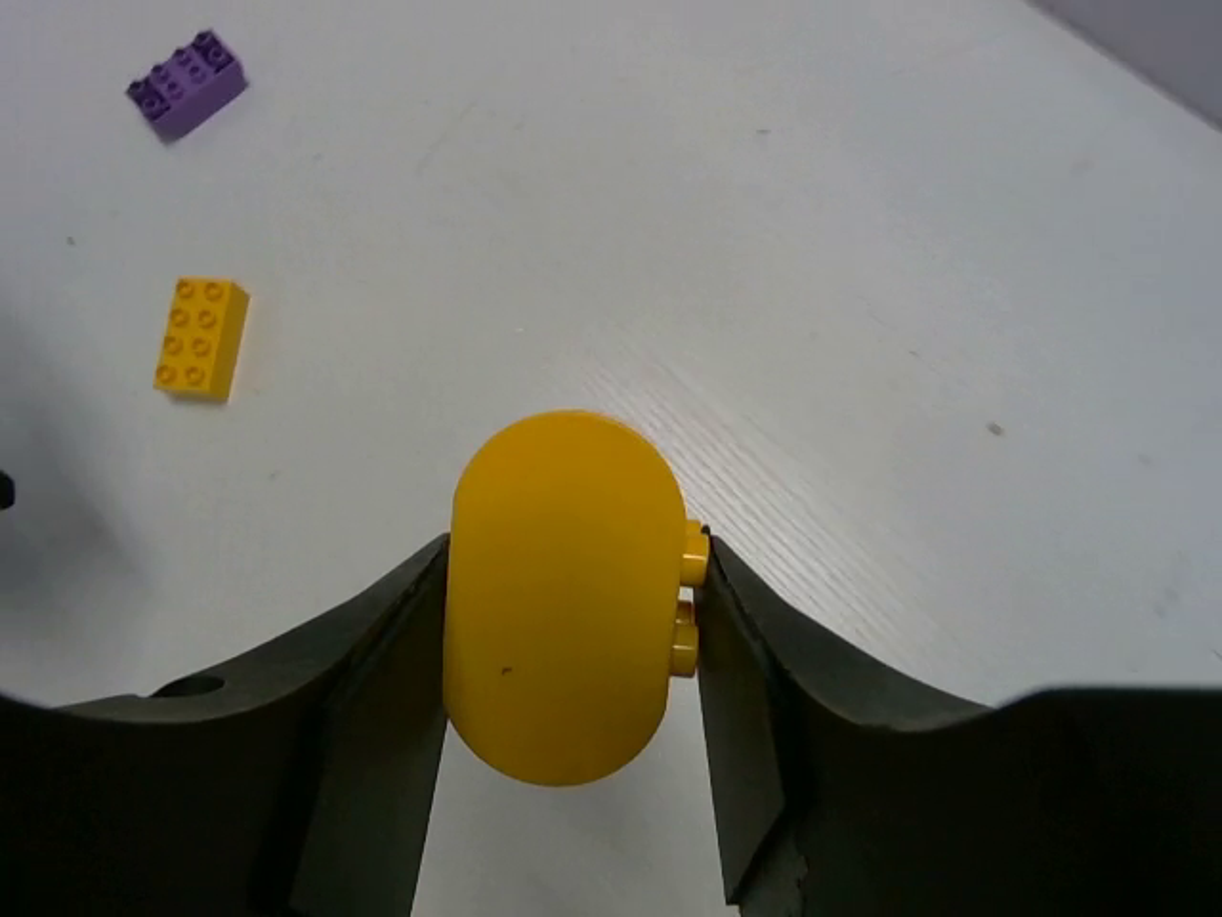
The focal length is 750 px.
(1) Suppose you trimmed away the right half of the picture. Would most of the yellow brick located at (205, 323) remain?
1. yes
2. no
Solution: 1
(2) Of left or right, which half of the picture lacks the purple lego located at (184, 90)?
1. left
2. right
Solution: 2
